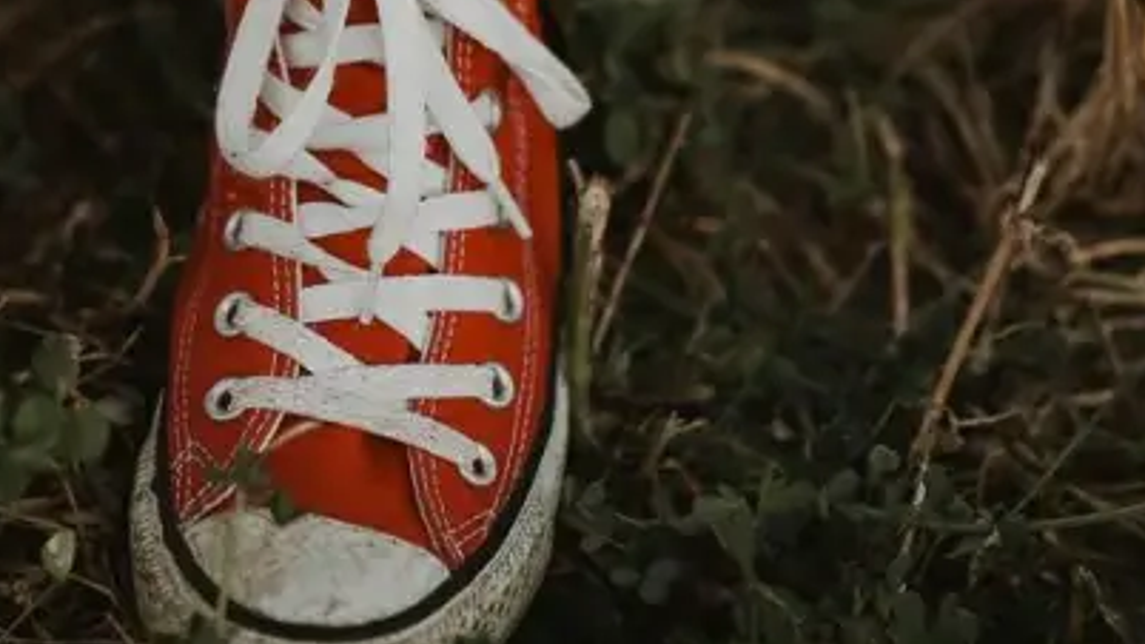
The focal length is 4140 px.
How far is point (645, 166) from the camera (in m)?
1.21
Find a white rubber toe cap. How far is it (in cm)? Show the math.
Pixel: (311, 565)
Edge pixels: (186, 548), (440, 585)
Size in pixels = √((440 − 186)² + (585 − 548)²) = 257 px
Physical size ≈ 6.5 cm
Depth = focal length × physical size / size in pixels = 4140 × 6.5 / 257 = 104.7 cm
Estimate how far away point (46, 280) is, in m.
1.20
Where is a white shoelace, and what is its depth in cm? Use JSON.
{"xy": [385, 149], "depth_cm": 108.5}
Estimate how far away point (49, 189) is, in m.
1.22
